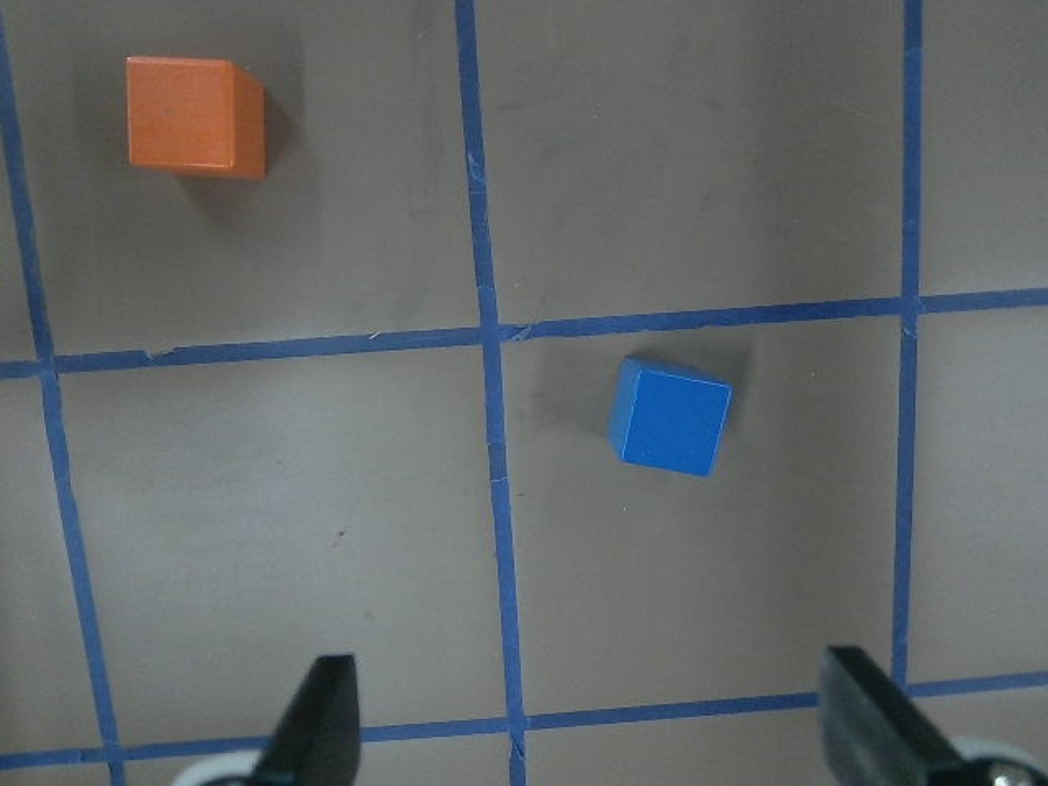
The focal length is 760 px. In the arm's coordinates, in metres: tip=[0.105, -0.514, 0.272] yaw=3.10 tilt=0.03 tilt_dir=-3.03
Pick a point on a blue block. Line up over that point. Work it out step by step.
Blue block: at (672, 408)
Where the gripper would land: (534, 443)
Error right in the picture ≈ 0.067 m
Error up in the picture ≈ 0.025 m
Picture right, in the arm's axes = (cos(yaw), sin(yaw)) = (cos(3.10), sin(3.10)) = (-0.999, 0.042)
Picture up, in the arm's axes = (-sin(yaw), cos(yaw)) = (-0.042, -0.999)
Move = error right * picture right + error up * picture up = 0.067 * (-0.999, 0.042) + 0.025 * (-0.042, -0.999) = (-0.068, -0.022) m
Target = tip + move = (0.105, -0.514) + (-0.068, -0.022) = (0.037, -0.536) m
Length of the move = sqrt((-0.068)^2 + (-0.022)^2) = 0.071 m
Lined up before moving (within 0.02 m)? 0.071 >= 0.02, so no
